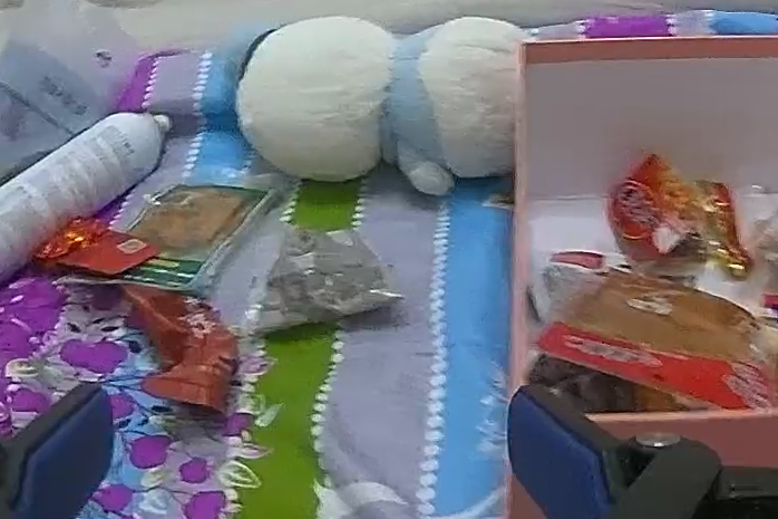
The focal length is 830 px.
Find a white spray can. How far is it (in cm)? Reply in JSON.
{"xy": [52, 202], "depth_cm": 59.2}
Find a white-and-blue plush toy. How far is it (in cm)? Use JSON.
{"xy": [376, 109], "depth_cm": 56.7}
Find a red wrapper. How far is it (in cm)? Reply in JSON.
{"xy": [191, 340], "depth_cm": 48.6}
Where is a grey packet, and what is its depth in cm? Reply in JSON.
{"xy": [324, 276], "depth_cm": 48.3}
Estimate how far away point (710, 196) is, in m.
0.488
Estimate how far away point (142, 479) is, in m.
0.402
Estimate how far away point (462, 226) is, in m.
0.540
